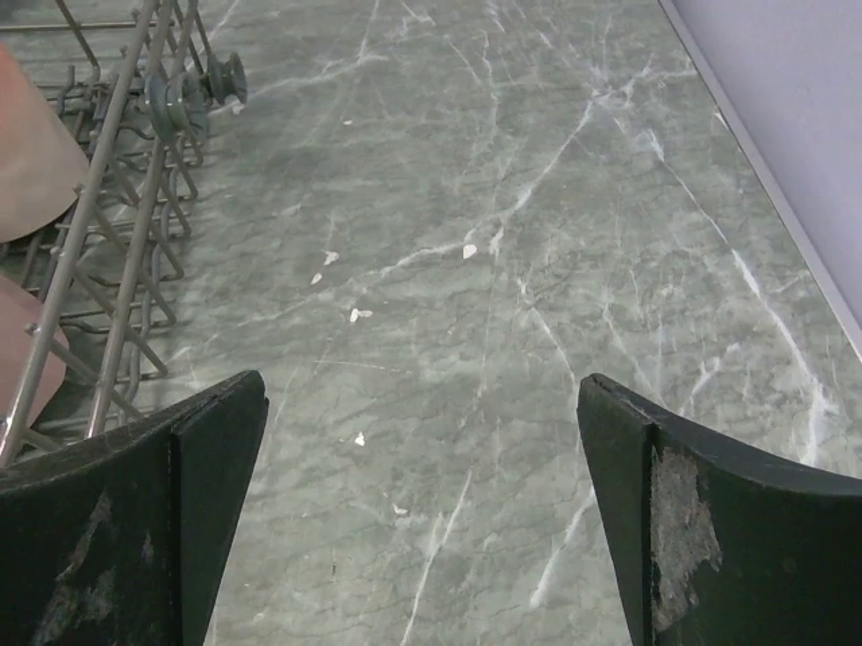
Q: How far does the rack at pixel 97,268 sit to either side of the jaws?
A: left 183 millimeters
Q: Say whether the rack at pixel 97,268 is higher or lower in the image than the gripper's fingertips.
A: higher
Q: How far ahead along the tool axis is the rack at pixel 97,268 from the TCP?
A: approx. 118 millimeters
